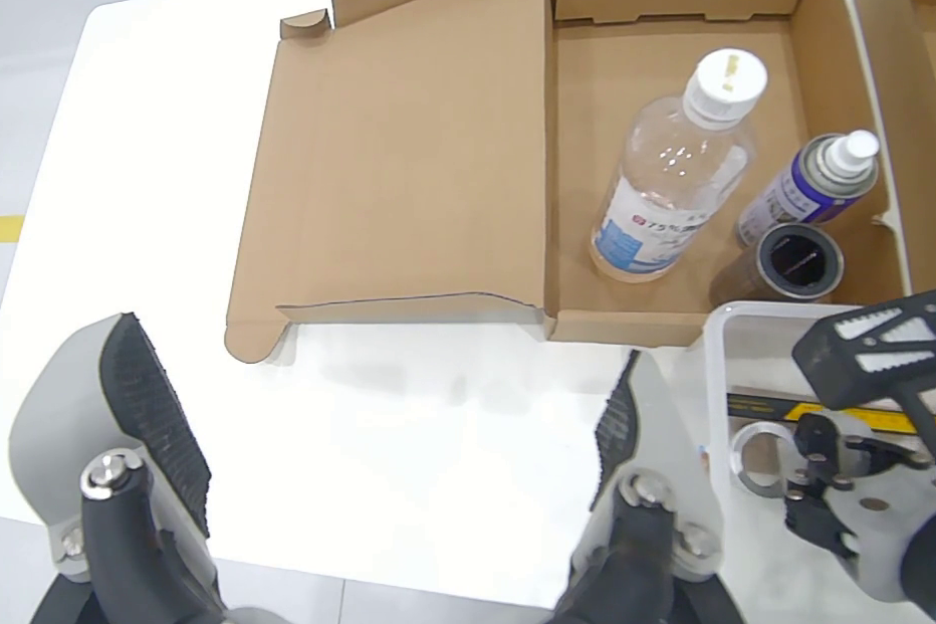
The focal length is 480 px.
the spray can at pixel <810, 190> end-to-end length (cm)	10.5
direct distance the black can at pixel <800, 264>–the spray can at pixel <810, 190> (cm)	4.7
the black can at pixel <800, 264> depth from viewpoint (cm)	29.5
